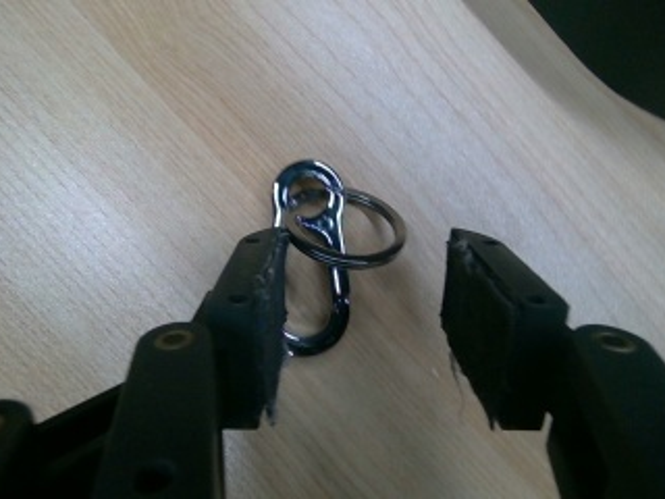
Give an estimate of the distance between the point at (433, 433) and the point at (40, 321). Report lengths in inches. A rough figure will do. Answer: 4
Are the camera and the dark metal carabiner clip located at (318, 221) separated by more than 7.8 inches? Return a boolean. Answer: false
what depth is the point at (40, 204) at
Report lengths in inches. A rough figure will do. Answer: 5
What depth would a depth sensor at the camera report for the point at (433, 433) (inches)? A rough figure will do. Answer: 5
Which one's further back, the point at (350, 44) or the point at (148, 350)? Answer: point at (350, 44)
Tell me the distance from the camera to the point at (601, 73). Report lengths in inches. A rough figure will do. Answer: 5
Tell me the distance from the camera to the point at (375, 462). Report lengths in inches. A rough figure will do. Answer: 5
